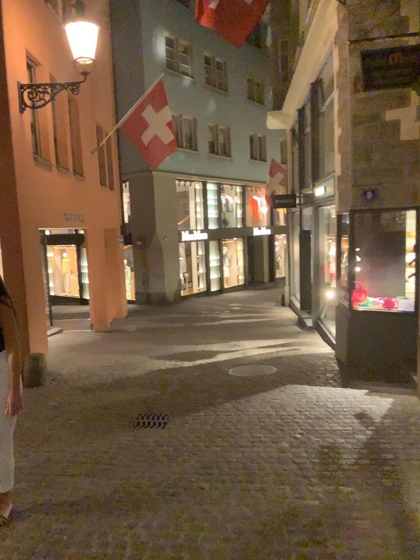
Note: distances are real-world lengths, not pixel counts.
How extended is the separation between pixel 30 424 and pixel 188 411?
1576mm

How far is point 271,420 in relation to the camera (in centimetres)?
456

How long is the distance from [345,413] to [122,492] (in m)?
2.45

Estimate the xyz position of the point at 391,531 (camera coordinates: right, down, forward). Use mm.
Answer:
(1047, 1479, 2670)

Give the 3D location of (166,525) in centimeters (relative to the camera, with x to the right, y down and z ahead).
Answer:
(-26, 152, 281)

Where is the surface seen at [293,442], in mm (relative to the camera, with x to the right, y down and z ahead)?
(724, 1448, 4008)

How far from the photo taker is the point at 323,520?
2795 mm

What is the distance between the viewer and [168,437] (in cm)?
422

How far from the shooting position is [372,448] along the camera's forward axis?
381 cm

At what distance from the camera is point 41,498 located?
3.17m

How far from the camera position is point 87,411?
4973 mm

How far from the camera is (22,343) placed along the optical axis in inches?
115

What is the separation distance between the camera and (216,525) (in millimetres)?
2785

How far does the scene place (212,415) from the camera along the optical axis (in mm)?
4762
